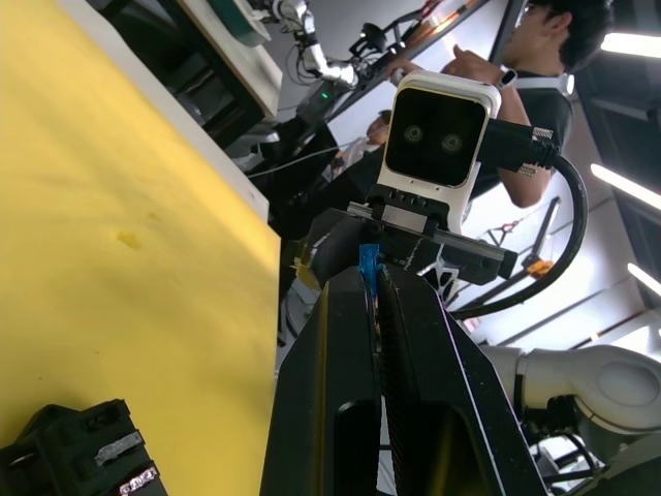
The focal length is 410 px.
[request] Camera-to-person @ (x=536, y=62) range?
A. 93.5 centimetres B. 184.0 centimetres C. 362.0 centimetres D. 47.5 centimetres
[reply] A
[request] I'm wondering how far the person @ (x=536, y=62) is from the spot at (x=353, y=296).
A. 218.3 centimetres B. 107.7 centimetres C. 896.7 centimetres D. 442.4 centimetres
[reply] B
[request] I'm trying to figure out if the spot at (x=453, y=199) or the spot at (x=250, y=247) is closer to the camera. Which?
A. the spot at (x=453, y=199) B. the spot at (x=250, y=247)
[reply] A
